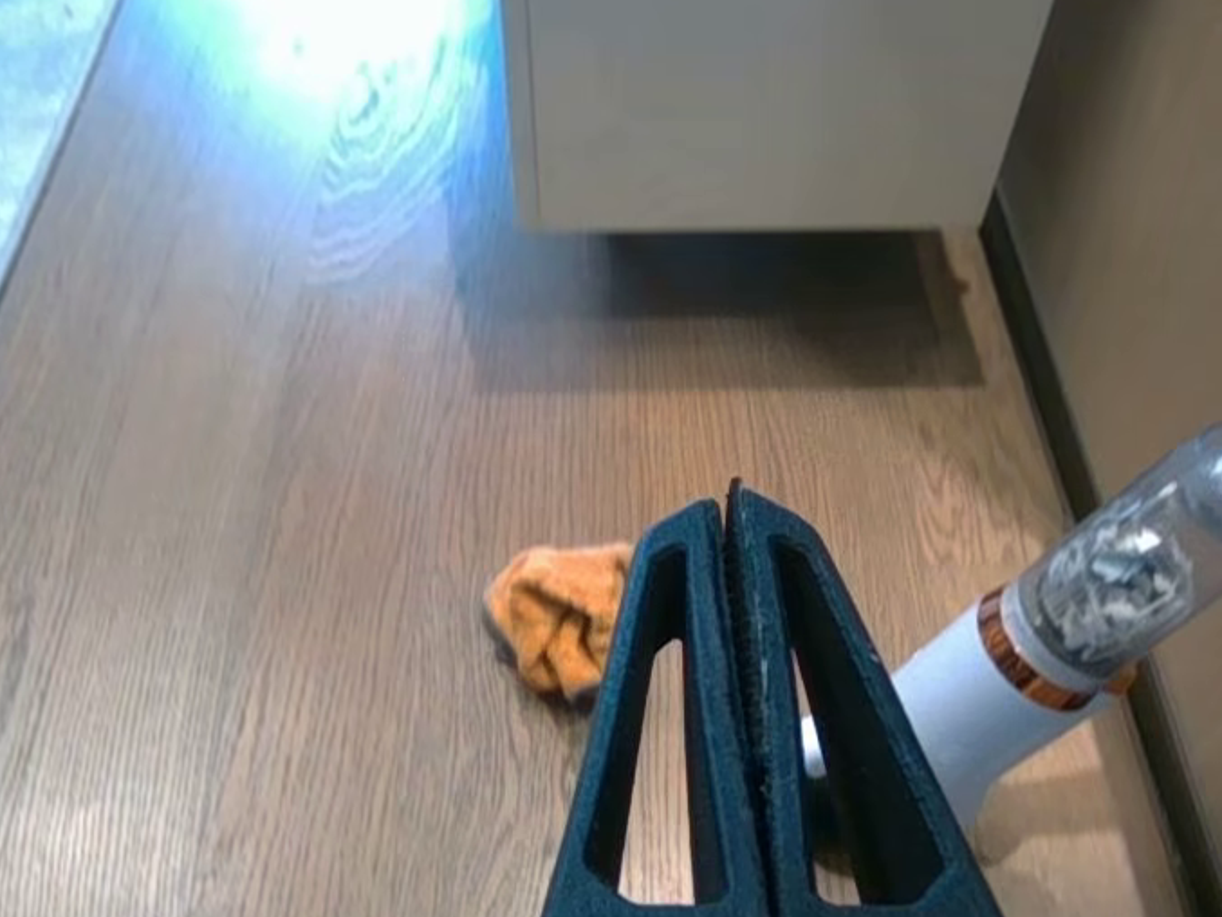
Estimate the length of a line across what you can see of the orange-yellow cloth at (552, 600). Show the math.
True span ≈ 9.6 cm
Opposite edges: (531, 686), (565, 550)
Span in pixels = √((565 − 531)² + (686 − 550)²) = 140 px
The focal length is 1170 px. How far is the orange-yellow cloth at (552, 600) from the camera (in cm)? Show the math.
Distance from the camera = focal length × true span ÷ span in pixels = 1170 × 9.6 ÷ 140 = 80.2 cm
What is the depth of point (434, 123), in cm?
119.7
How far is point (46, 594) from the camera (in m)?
0.854
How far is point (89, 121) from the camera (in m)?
1.182
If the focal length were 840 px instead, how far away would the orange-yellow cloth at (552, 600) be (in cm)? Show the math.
Distance from the camera = focal length × true span ÷ span in pixels = 840 × 9.6 ÷ 140 = 57.6 cm
